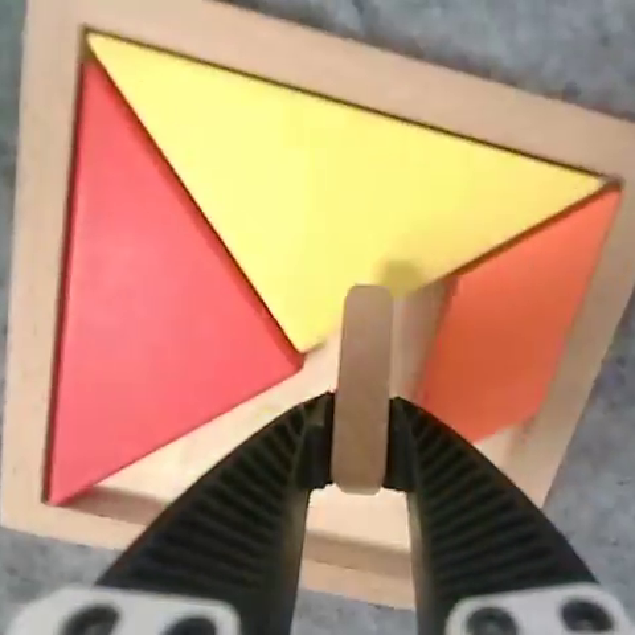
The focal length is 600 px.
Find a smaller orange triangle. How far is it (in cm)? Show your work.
Location: (508, 344)
Edge pixels: (455, 282), (570, 326)
Apparent size = sqrt((570 - 455)^2 + (326 - 282)^2) = 123 px
True size ≈ 2.6 cm
Depth = focal length * true size / apparent size = 600 * 2.6 / 123 = 12.7 cm
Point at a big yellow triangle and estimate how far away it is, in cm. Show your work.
Location: (351, 173)
Edge pixels: (283, 328), (347, 104)
Apparent size = sqrt((347 - 283)^2 + (328 - 104)^2) = 233 px
True size ≈ 4.7 cm
Depth = focal length * true size / apparent size = 600 * 4.7 / 233 = 12.1 cm
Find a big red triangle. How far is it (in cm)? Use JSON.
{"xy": [152, 319], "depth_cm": 12.7}
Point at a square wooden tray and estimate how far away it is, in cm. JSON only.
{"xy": [364, 78], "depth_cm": 11.1}
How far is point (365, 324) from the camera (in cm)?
10.7
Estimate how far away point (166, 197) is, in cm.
11.8
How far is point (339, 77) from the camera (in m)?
0.11
